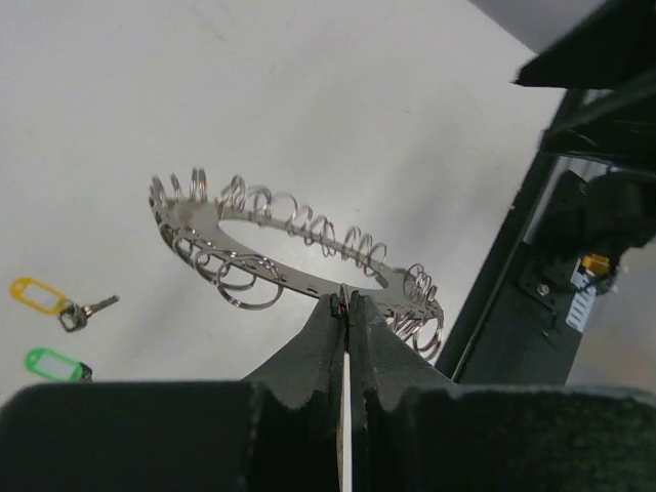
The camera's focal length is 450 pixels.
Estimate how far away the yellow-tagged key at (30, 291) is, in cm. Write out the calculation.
Actual size ≈ 5.0 cm
Endpoints: (13, 283), (63, 307)
Size in the image = √((63 − 13)² + (307 − 283)²) = 55 px
Distance from the camera = focal length × actual size / size in the image = 450 × 5.0 / 55 = 40.9 cm
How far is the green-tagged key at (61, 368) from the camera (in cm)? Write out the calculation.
Actual size ≈ 5.2 cm
Endpoints: (27, 355), (81, 376)
Size in the image = √((81 − 27)² + (376 − 355)²) = 58 px
Distance from the camera = focal length × actual size / size in the image = 450 × 5.2 / 58 = 40.3 cm
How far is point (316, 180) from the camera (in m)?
0.516
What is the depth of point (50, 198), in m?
0.434
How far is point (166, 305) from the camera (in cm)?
44.3
